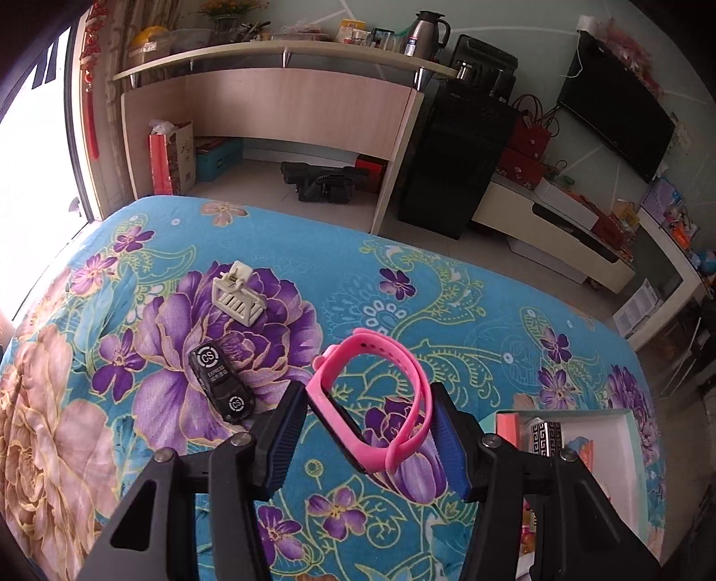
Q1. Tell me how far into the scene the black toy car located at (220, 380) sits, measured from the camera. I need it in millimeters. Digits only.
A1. 185

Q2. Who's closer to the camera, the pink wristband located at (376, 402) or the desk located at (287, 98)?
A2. pink wristband

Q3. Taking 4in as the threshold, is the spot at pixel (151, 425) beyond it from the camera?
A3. yep

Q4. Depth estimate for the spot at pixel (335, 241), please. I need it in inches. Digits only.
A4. 13.6

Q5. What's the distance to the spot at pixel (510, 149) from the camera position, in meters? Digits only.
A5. 1.041

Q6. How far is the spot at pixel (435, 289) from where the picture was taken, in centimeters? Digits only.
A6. 32.5

